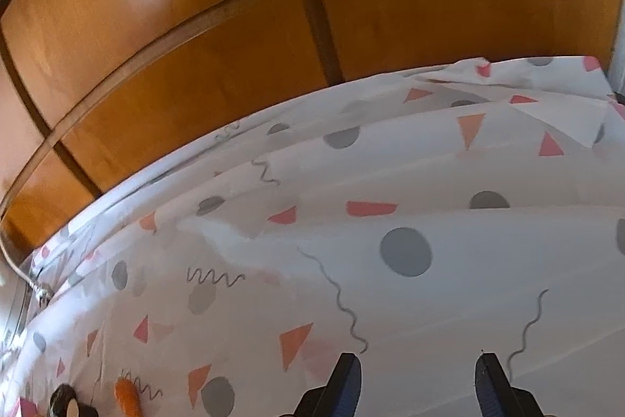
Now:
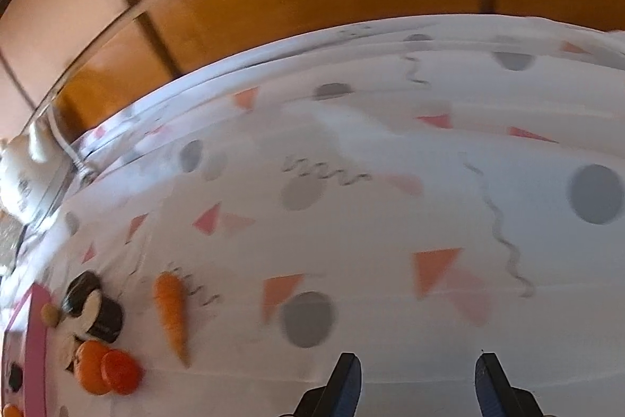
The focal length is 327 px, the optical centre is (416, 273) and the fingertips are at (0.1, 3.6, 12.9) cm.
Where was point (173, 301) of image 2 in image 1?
[130, 399]
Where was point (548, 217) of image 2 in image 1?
[375, 281]
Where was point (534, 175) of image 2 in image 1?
[354, 250]
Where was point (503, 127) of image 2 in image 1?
[343, 204]
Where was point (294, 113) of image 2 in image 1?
[185, 229]
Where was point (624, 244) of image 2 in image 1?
[445, 286]
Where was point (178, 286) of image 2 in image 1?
[131, 387]
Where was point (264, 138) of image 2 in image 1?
[169, 254]
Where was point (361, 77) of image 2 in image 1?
[227, 188]
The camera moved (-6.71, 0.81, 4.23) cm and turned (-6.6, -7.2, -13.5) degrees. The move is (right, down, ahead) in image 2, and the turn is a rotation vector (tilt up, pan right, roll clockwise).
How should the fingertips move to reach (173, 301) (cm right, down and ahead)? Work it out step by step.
In image 1: (130, 399)
Lens distortion: too large to triangulate
Depth by eye ~ 16.1 cm
Right of the camera ~ -15.1 cm
Down from the camera ~ 1.7 cm
Offset = (right, down, depth) - fingertips = (-15.1, 1.7, 16.1) - (0.1, 3.6, 12.9) = (-15.2, -1.9, 3.2) cm
Would the fingertips close on that exact spot? no
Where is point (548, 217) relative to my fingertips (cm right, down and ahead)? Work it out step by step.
In image 1: (375, 281)
Lens distortion: too large to triangulate
Depth by eye ~ 16.0 cm
Right of the camera ~ 6.9 cm
Down from the camera ~ -3.0 cm
Offset = (right, down, depth) - fingertips = (6.9, -3.0, 16.0) - (0.1, 3.6, 12.9) = (6.8, -6.6, 3.1) cm
Would the fingertips close on that exact spot? no
